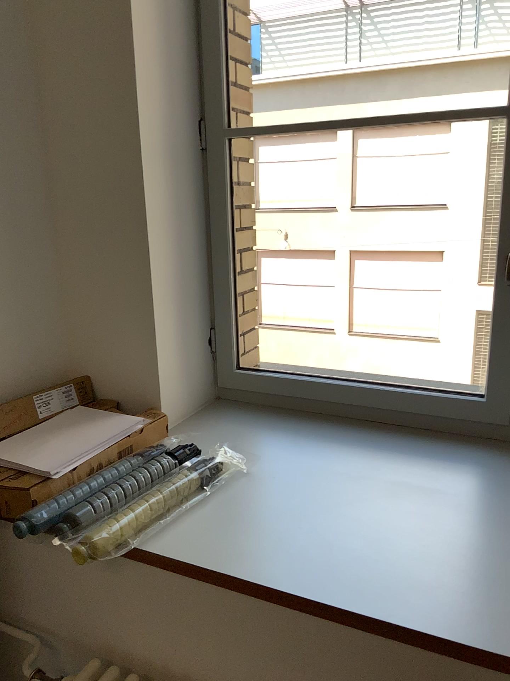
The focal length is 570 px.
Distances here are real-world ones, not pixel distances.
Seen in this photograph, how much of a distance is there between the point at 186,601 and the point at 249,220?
1.22 meters

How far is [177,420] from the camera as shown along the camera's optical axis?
1623 millimetres

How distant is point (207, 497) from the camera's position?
1209 mm

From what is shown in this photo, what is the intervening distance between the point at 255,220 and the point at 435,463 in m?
1.91

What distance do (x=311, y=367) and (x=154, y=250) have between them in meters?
0.85

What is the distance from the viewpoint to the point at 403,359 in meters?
2.11

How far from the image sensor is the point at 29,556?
3.98 feet

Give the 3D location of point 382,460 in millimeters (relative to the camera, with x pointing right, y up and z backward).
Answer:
(312, -308, -1372)

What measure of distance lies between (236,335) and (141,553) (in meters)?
0.86

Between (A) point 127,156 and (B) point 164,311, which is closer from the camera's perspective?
(A) point 127,156

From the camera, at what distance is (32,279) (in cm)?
148

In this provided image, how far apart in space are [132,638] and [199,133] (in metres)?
1.27

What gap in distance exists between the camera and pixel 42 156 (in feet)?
4.88

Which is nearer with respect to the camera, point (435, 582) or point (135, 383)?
point (435, 582)

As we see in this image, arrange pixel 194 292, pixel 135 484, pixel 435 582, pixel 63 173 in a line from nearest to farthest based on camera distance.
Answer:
pixel 435 582 → pixel 135 484 → pixel 63 173 → pixel 194 292

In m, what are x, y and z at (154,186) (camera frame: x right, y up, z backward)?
(-0.25, 0.37, -1.44)

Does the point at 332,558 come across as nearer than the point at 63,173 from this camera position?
Yes

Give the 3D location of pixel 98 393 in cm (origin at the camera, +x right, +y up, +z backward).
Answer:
(-45, -17, -162)

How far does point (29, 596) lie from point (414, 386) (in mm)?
1090

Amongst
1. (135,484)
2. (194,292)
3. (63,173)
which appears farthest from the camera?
(194,292)

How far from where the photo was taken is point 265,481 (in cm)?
127

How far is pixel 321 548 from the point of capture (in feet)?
3.36

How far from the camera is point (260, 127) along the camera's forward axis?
150 cm
